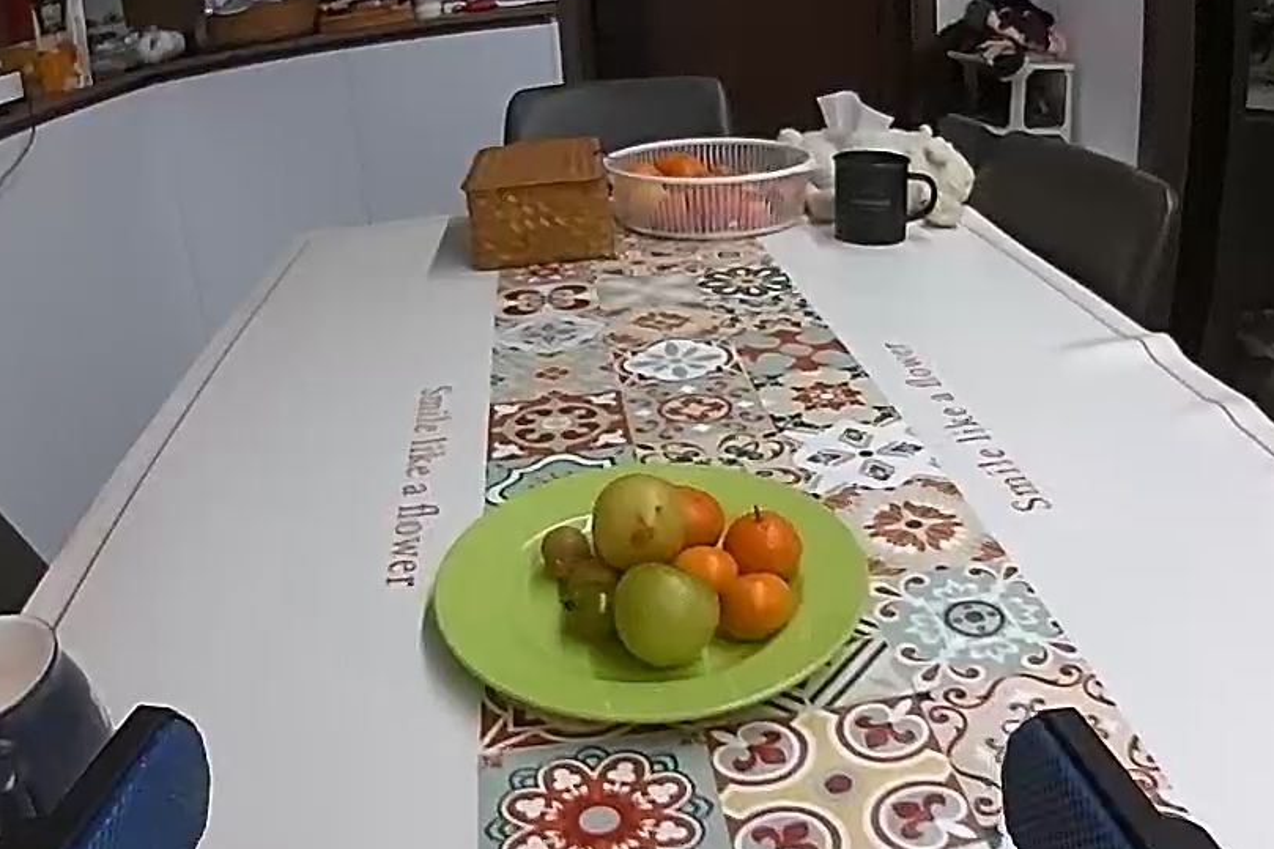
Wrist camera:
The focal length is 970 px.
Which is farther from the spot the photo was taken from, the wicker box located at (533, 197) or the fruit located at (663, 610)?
The wicker box is more distant.
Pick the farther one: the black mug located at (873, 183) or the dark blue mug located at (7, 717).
The black mug is more distant.
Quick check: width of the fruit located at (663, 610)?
Probably around 0.048 metres.
